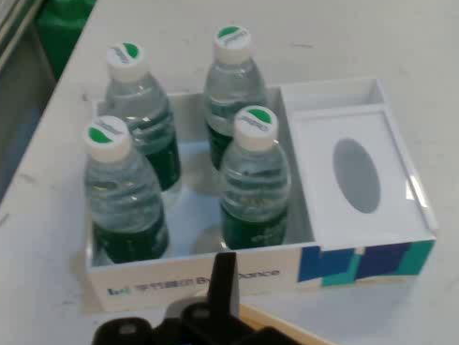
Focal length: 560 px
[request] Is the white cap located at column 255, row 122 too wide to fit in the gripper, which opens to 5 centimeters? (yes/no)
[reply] No.
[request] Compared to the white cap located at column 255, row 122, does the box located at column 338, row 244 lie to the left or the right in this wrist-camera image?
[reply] right
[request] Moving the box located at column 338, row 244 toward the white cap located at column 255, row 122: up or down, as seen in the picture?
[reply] up
